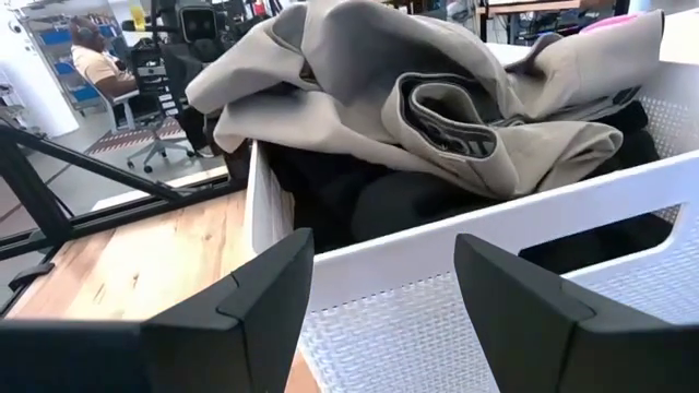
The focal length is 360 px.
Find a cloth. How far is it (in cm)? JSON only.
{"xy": [404, 98], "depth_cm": 22.6}
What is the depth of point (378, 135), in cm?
24.4
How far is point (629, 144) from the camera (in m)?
0.255
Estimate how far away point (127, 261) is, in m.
0.586
